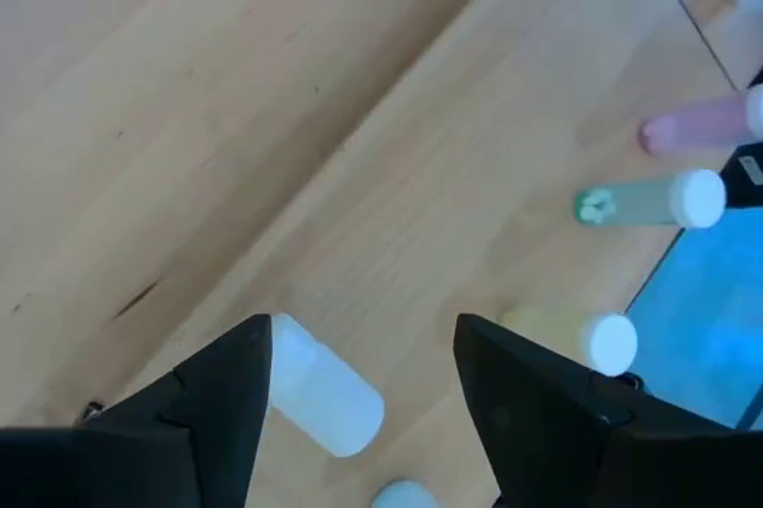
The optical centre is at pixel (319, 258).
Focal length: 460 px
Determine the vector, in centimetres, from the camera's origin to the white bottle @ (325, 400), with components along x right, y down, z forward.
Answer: (0.3, 6.0, 19.2)
